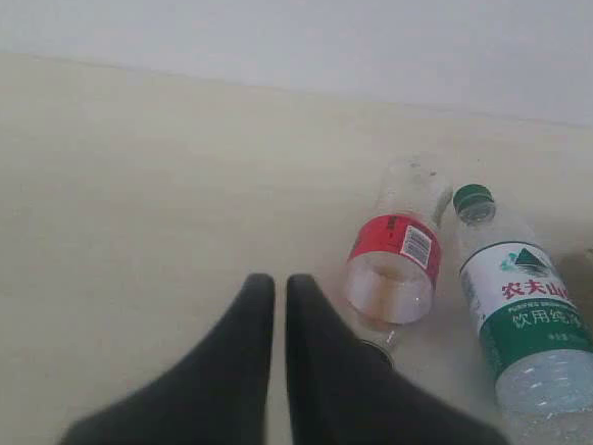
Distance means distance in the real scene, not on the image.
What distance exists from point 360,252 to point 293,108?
331mm

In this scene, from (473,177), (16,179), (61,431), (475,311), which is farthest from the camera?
(473,177)

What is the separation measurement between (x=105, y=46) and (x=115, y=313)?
423mm

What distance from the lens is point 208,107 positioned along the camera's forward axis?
1.953 feet

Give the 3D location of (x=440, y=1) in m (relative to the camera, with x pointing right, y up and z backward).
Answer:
(0.168, 0.259, -0.581)

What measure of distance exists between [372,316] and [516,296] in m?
0.10

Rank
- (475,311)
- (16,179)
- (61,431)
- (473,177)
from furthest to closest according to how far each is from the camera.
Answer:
1. (473,177)
2. (16,179)
3. (475,311)
4. (61,431)

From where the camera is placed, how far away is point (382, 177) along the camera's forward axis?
1.730 feet

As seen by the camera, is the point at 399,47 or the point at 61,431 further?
the point at 399,47

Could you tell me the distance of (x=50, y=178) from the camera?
17.37 inches

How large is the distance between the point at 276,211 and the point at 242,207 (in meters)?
0.03

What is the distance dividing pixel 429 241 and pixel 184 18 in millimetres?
425

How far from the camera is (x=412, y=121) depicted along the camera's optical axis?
0.65 metres

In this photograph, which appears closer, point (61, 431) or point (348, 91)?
point (61, 431)

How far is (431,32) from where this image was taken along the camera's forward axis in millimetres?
607

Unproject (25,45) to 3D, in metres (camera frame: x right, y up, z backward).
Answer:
(-0.345, 0.225, -0.628)

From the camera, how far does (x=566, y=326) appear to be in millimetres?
306

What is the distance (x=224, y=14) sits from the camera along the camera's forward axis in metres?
0.60

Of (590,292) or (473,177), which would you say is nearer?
(590,292)

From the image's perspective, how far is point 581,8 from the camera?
0.58 metres

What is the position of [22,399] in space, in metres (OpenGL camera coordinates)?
(-0.151, -0.097, -0.284)

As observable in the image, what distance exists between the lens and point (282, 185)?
0.49 metres

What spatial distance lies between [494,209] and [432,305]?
98mm
